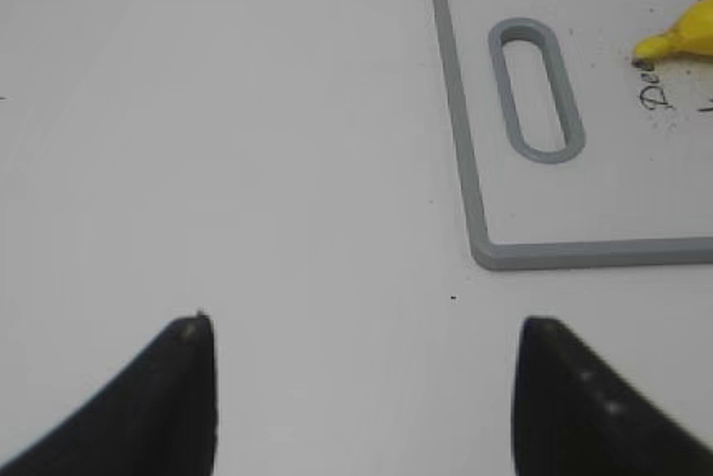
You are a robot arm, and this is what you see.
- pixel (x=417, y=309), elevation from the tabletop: 0 millimetres.
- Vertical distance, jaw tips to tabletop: 218 millimetres.
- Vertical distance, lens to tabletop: 331 millimetres.
